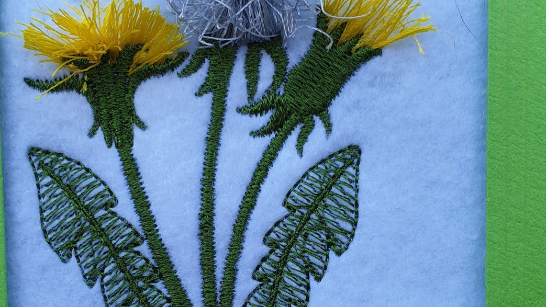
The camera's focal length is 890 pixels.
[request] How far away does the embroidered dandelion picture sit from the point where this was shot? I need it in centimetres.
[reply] 15.2
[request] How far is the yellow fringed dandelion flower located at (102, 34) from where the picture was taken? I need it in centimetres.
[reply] 14.8
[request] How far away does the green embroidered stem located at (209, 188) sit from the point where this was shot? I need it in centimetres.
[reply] 15.2
